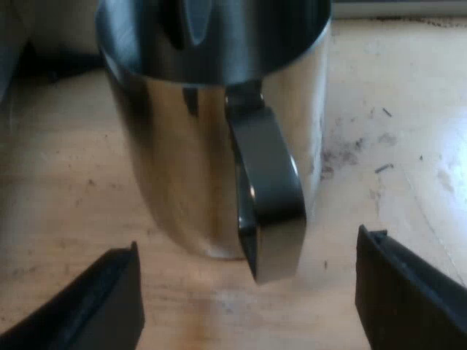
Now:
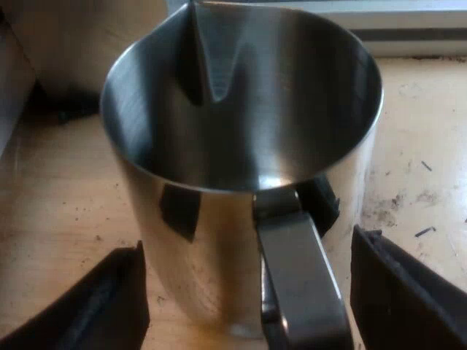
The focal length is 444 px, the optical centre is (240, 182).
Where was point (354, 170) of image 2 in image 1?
[309, 87]
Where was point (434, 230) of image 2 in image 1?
[392, 166]
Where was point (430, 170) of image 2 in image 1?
[391, 116]
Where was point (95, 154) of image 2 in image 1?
[85, 109]
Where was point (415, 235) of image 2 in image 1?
[375, 172]
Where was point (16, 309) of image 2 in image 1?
[18, 243]
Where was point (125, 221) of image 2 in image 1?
[115, 166]
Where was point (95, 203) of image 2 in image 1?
[86, 152]
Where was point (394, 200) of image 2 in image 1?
[357, 143]
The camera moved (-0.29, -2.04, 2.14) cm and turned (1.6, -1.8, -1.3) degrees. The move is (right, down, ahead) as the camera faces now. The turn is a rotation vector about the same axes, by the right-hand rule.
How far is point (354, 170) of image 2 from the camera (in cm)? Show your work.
Same point in image 1: (309, 87)
Lens distortion: small
Corrected for the turn = (309, 87) rotated by (-1.6, 1.8, 1.3) degrees = (325, 101)
Parallax in y = 101 − 170 = -69 px
Pixels from centre = 101 − 182 = -81 px
Depth = (focal length × move down − pixels from centre × move ahead) / parallax = (444 × (-2.04) − (-81) × 2.14) / (-69) = (-905.76 − (-173.34)) / (-69) = -732.42 / (-69) = 10.6 cm
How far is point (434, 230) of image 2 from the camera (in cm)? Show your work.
Same point in image 1: (392, 166)
Lens distortion: small
Corrected for the turn = (392, 166) rotated by (-1.6, 1.8, 1.3) degrees = (408, 182)
Parallax in y = 182 − 230 = -48 px
Pixels from centre = 182 − 182 = 0 px
Depth = (focal length × move down − pixels from centre × move ahead) / parallax = (444 × (-2.04) − 0 × 2.14) / (-48) = (-905.76 − 0) / (-48) = -905.76 / (-48) = 18.9 cm
